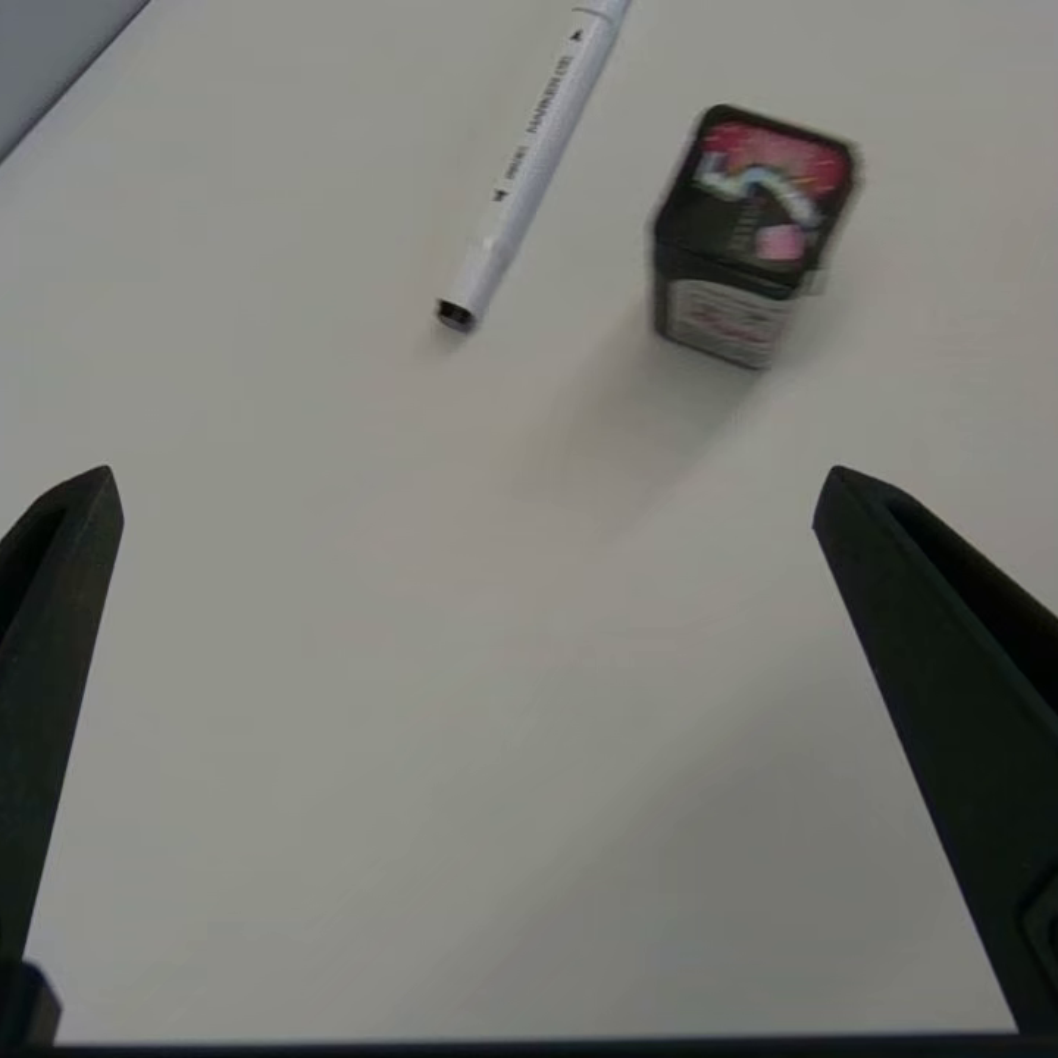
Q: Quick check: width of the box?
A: 44 mm.
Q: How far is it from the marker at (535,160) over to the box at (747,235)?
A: 119 mm.
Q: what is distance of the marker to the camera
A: 334 mm.
